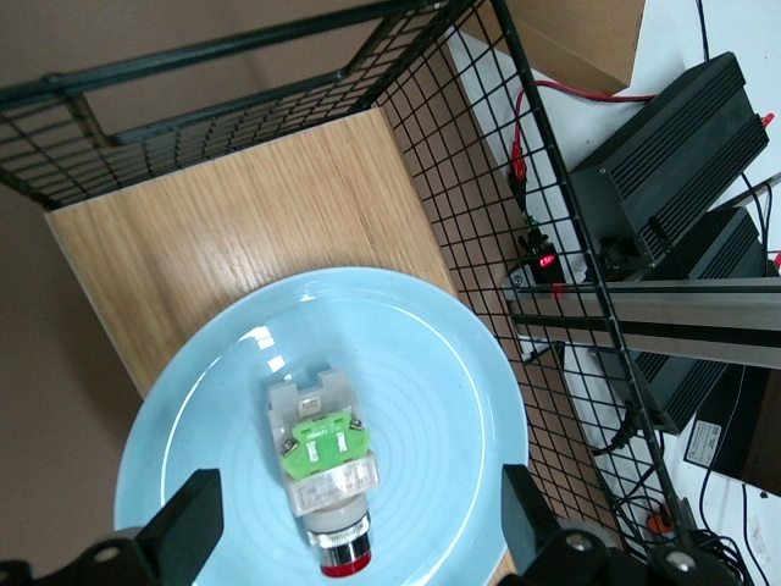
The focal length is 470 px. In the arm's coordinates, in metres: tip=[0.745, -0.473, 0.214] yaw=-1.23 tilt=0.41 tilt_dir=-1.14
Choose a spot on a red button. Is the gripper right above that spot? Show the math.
Red button: pixel (321, 471)
Going straight down, the gripper lands at: (342, 451)
Gap right in the image ~ -0.009 m
Gap up in the image ~ -0.007 m
Image right, in the arm's axes = (cos(yaw), sin(yaw)) = (cos(-1.23), sin(-1.23)) = (0.334, -0.942)
Image up, in the arm's axes = (-sin(yaw), cos(yaw)) = (0.942, 0.334)
Move = gap right * image right + gap up * image up = -0.009 * (0.334, -0.942) + (-0.007) * (0.942, 0.334) = (-0.010, 0.006) m
New position = tip + move = (0.745, -0.473) + (-0.010, 0.006) = (0.735, -0.467) m
Length of the move = sqrt((-0.010)**2 + 0.006**2) = 0.012 m
Lined up (within 0.02 m)? 0.012 < 0.02, so yes
